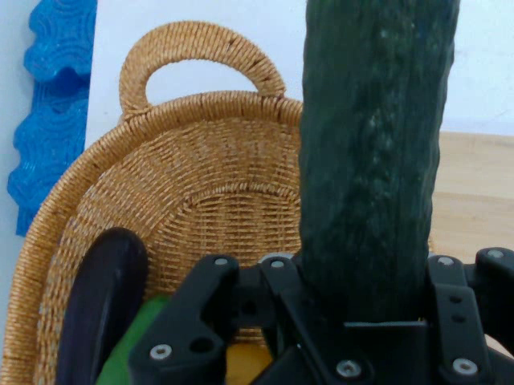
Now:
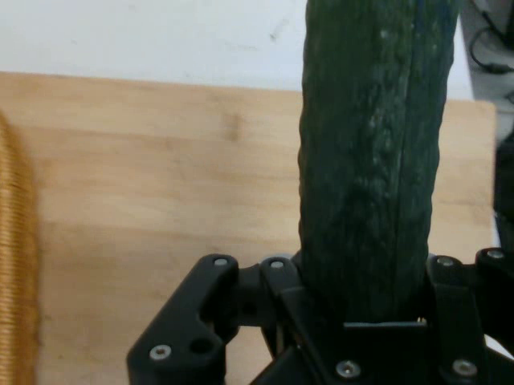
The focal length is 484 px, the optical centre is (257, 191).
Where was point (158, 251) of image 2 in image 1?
out of view
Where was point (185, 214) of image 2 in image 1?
out of view
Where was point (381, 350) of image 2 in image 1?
on the gripper
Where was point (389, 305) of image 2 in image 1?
moved
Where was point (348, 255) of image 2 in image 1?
moved
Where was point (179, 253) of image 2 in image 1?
out of view
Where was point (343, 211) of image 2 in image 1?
moved
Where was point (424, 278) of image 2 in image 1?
on the gripper
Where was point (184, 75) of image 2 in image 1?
out of view
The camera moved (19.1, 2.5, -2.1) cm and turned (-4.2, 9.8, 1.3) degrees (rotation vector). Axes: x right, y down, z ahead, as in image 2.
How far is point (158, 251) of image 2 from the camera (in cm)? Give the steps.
In image 1: out of view, so can't triangulate
Estimated depth: about 34.5 cm
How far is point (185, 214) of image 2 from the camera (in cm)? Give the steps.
In image 1: out of view, so can't triangulate
Estimated depth: about 35.2 cm
